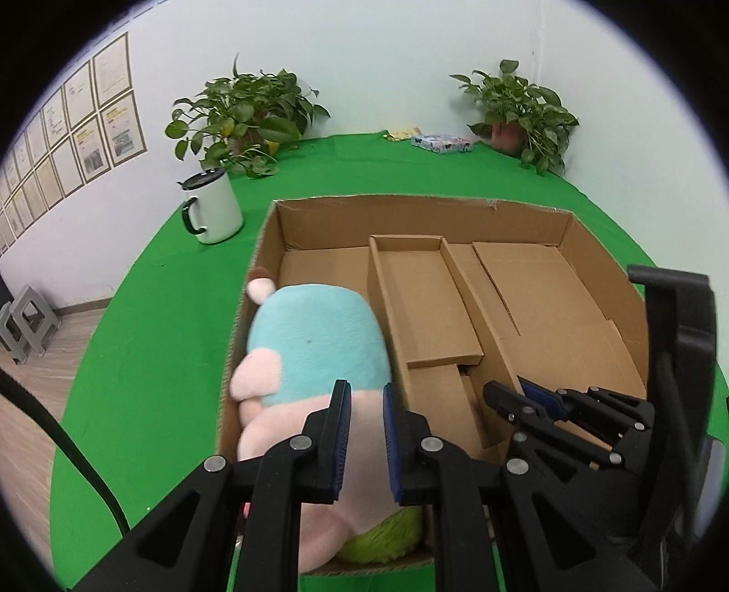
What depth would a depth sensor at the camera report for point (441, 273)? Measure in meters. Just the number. 0.272
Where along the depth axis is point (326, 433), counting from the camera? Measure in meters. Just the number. 0.088
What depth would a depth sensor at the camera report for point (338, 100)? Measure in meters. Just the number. 0.956
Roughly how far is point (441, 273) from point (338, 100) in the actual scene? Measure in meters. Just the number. 1.137
